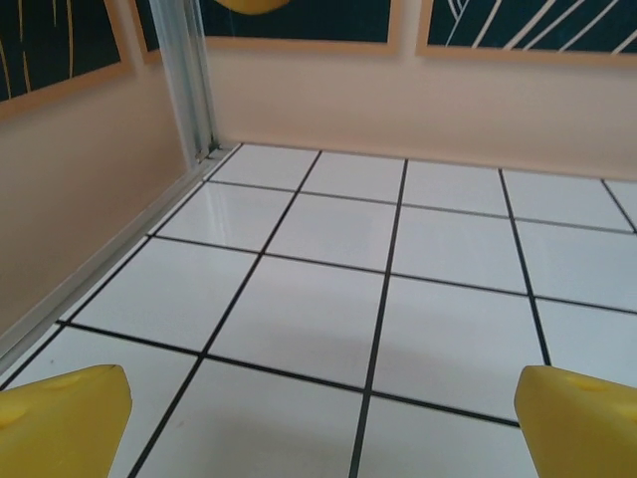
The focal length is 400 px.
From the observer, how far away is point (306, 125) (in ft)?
1.615

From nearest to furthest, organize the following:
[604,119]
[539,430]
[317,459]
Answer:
[539,430]
[317,459]
[604,119]

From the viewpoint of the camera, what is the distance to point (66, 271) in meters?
0.323

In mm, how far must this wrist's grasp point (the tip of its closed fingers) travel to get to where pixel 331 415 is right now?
125

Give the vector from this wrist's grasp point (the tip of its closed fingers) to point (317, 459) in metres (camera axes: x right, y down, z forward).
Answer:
(-0.001, 0.070, 0.093)

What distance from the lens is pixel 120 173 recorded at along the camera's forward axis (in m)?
0.389

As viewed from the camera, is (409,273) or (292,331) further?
(409,273)

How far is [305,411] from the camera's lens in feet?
0.677

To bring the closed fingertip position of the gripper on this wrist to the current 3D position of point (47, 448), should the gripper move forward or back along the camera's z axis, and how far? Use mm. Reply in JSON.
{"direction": "back", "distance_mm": 26}

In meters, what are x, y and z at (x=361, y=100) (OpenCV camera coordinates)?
(0.053, -0.164, 0.458)

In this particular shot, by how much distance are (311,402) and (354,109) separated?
1.166 feet

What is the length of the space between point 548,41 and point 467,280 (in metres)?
0.270

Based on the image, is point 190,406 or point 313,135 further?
point 313,135

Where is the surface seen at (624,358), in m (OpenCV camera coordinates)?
(0.182, 0.069, 0.230)

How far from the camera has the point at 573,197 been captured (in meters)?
0.377

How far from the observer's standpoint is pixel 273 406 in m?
0.209

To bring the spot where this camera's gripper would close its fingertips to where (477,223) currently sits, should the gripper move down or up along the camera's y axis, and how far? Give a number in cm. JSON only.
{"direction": "up", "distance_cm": 5.0}

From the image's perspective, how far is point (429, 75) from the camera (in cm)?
42.5

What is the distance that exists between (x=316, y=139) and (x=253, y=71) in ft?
0.363

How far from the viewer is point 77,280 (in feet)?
0.945

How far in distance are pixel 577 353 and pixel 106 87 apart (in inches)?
17.23

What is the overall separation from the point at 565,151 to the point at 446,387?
340mm

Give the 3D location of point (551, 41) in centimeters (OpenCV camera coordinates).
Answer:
(23.0, -19.5, 38.0)

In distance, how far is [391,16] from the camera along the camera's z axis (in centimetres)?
40.4

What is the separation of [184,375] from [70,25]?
31.1cm

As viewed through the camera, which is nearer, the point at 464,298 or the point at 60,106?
the point at 464,298

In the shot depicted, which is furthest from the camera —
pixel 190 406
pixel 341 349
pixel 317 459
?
pixel 341 349
